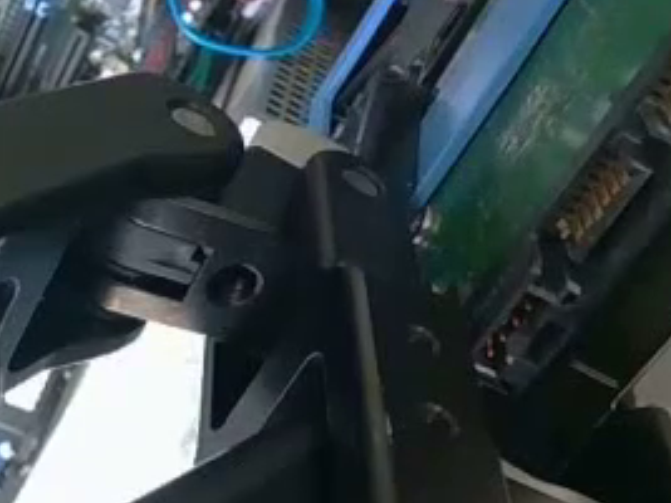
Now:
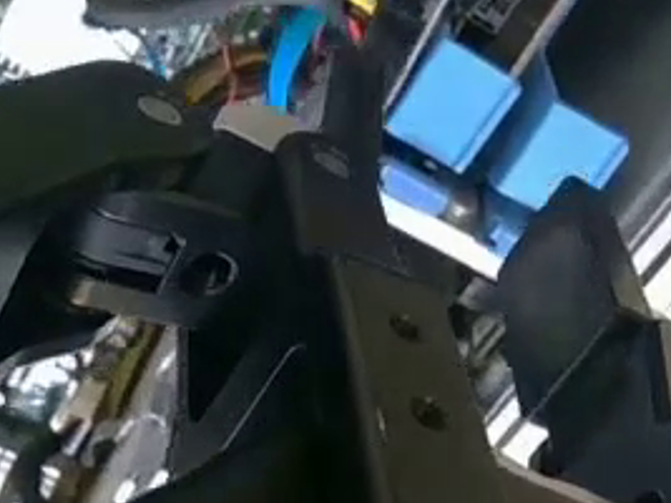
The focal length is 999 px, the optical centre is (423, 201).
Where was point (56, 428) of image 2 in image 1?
hidden
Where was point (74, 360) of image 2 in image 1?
hidden
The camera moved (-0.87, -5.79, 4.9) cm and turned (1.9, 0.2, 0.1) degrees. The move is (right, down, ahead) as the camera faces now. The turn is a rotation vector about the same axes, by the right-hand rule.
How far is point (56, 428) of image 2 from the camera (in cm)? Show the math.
In image 1: hidden, so can't triangulate
Estimated depth: about 43.8 cm
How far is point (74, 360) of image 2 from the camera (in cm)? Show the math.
In image 1: hidden, so can't triangulate
Estimated depth: about 42.9 cm
